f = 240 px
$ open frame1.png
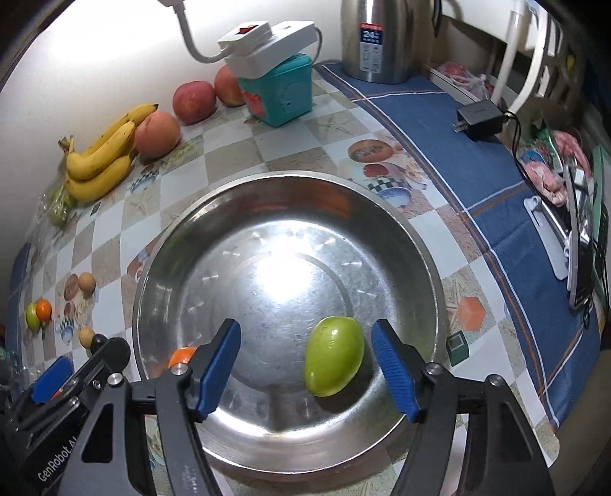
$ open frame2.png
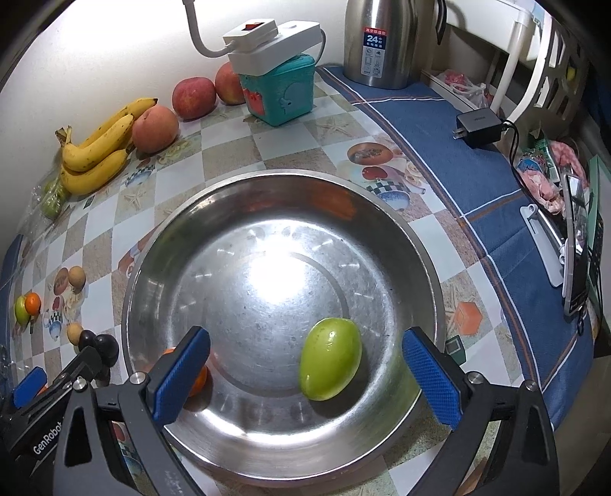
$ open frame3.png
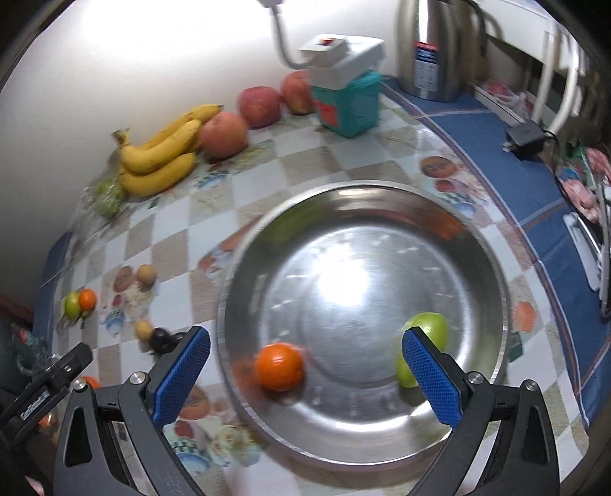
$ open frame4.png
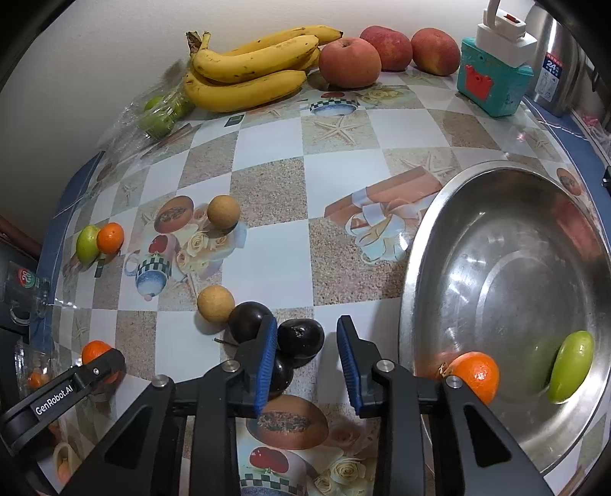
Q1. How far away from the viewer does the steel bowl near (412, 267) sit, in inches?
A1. 4.2 in

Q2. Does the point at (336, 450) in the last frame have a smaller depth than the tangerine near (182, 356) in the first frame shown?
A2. Yes

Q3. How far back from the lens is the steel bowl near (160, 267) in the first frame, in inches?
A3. 6.9 in

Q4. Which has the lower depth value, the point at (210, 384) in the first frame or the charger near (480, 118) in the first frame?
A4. The point at (210, 384) in the first frame

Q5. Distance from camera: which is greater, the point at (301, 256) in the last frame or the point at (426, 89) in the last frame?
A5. The point at (426, 89) in the last frame

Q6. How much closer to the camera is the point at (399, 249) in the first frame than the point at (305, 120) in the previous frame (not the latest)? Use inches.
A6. 6.3 in

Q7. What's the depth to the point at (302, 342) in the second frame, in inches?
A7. 6.4 in

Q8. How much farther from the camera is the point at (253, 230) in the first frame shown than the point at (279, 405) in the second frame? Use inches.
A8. 2.4 in

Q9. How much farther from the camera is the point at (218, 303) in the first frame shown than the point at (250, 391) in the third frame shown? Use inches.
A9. 1.3 in

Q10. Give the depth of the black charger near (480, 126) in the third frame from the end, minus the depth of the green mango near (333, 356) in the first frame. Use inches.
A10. 3.3 in

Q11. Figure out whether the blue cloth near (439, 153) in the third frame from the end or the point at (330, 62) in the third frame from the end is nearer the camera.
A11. The blue cloth near (439, 153) in the third frame from the end

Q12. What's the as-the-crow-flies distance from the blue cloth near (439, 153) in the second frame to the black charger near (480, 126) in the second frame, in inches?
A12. 3.5 in

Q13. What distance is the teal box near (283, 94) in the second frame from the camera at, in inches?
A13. 8.7 in

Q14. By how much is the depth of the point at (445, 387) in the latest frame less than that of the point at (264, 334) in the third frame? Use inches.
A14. 5.1 in

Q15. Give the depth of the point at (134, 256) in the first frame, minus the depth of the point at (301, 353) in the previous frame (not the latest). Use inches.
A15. 1.2 in

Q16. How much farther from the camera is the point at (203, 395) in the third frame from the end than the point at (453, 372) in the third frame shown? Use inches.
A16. 3.1 in

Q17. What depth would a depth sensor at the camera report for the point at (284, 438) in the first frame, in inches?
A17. 5.3 in

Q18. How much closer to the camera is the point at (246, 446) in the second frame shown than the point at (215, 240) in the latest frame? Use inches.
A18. 2.1 in

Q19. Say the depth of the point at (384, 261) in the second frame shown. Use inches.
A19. 6.8 in

